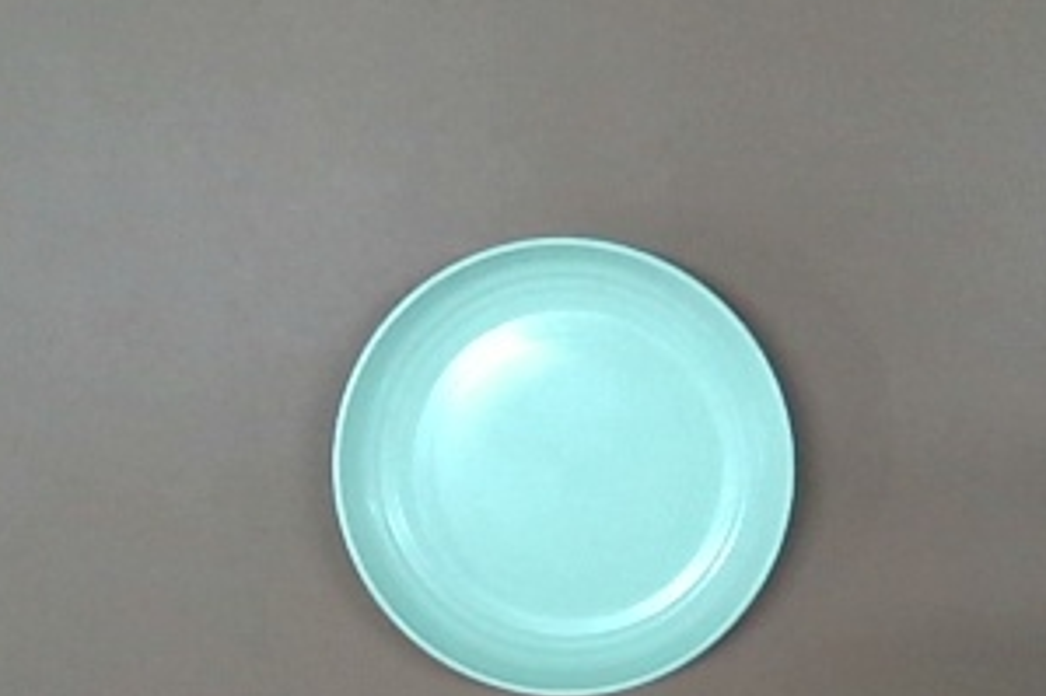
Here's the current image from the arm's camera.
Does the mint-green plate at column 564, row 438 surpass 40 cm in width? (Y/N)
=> N
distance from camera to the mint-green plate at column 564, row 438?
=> 0.606 m
